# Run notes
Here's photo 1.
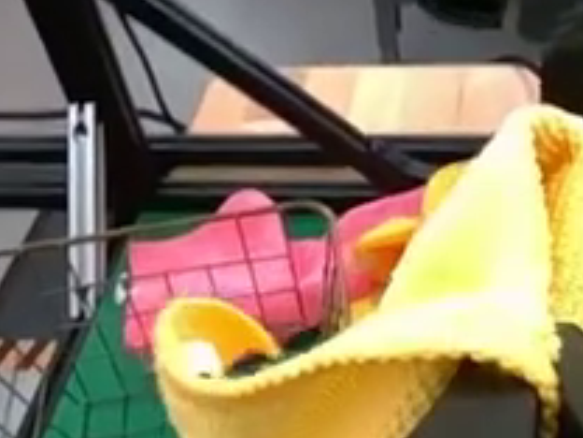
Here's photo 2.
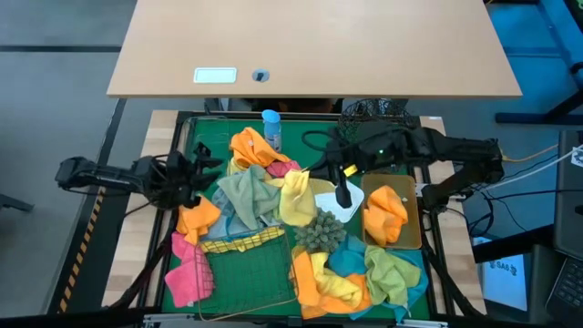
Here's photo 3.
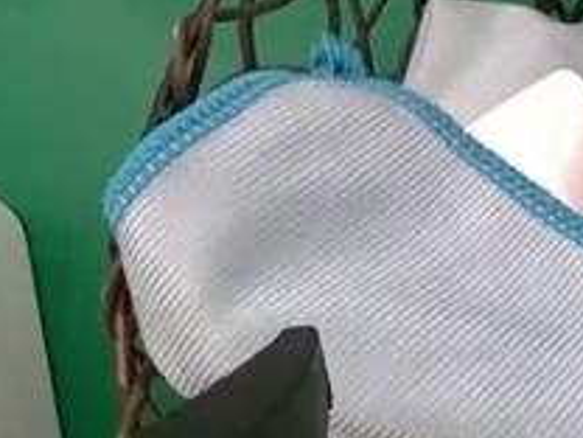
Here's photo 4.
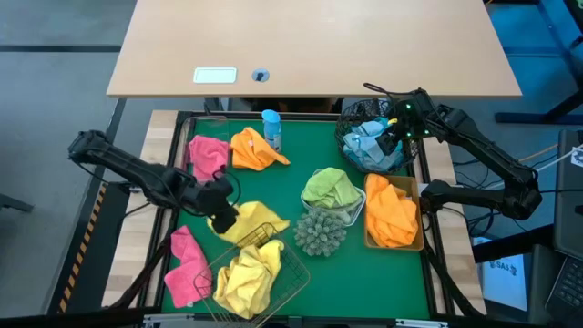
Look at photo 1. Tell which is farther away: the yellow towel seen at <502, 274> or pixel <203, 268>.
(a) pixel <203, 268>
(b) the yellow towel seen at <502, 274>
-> a
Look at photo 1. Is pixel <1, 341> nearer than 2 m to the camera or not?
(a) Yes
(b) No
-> a
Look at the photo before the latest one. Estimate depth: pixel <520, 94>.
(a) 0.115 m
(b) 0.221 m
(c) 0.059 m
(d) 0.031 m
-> b
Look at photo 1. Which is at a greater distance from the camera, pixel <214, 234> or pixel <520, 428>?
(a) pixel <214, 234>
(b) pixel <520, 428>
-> a
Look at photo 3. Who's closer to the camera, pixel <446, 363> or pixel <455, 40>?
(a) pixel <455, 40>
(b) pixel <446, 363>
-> b
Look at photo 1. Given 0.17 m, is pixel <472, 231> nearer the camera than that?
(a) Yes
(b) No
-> a
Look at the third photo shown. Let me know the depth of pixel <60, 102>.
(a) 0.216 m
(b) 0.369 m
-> b
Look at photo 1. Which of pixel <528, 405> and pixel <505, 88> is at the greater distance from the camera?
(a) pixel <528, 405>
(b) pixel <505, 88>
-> b
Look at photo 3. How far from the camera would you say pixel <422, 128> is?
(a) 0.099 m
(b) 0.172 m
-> b
